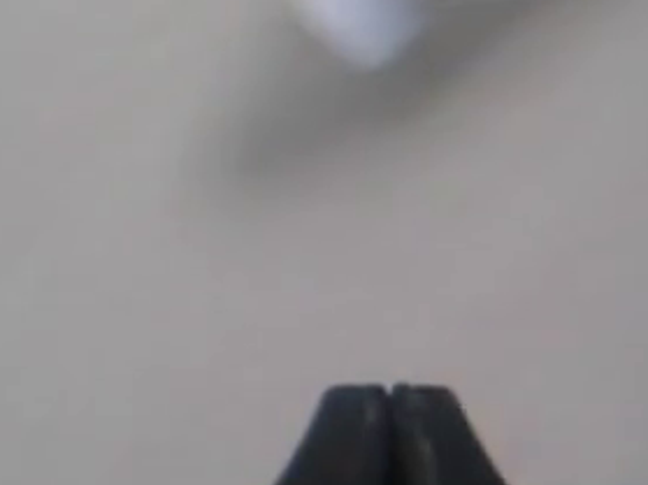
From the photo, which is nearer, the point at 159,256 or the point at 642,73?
the point at 642,73

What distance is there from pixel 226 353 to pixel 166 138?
67 millimetres

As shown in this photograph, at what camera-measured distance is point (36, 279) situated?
358 millimetres

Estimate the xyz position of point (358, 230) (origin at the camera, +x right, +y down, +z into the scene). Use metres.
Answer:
(0.010, -0.003, 0.322)

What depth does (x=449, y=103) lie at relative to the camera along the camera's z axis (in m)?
0.313

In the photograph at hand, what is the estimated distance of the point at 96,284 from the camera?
35.0 centimetres

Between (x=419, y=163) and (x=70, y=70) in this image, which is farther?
(x=70, y=70)

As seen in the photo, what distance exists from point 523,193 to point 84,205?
135 millimetres

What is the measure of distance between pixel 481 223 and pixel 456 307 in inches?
0.94

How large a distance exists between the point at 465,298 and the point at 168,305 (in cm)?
9.0

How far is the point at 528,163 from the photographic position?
30.5 cm

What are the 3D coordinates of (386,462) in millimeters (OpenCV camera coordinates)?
(5, 19, 99)

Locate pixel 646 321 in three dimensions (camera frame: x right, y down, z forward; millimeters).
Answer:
(83, 20, 294)

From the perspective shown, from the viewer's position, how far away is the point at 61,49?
357 millimetres

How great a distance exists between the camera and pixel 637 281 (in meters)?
0.295

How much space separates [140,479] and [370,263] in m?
0.094

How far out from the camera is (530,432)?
11.96 inches

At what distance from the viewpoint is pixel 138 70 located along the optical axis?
0.348 m

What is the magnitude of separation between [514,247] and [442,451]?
0.209 metres

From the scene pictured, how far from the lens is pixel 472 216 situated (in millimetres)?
310

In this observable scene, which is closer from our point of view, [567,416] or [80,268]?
[567,416]
